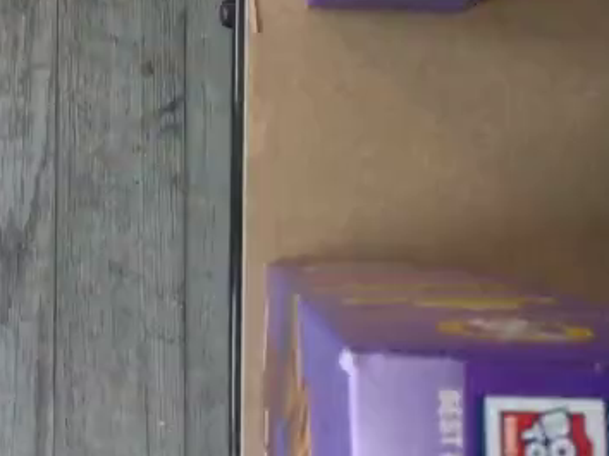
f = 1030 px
### How far from the camera would you say the spot at (45, 64) is?
[A] 372 mm
[B] 176 mm
[C] 84 mm
[D] 783 mm
A

### So how far is the spot at (100, 147) from the spot at (308, 179)?
[A] 39 mm
[B] 97 mm
[C] 153 mm
[D] 61 mm
B

### Depth estimate for the spot at (217, 334), please.
[A] 383 mm
[B] 200 mm
A

### The spot at (246, 174) — depth?
[A] 317 mm
[B] 669 mm
[C] 973 mm
[D] 460 mm
A

### Estimate the distance that separates the spot at (45, 64) and the spot at (217, 334).
[A] 206 mm
[B] 361 mm
[C] 118 mm
[D] 632 mm
C

### Does the camera see the spot at (100, 147) from a shorter distance than the spot at (308, 179)?
[A] Yes
[B] No
B

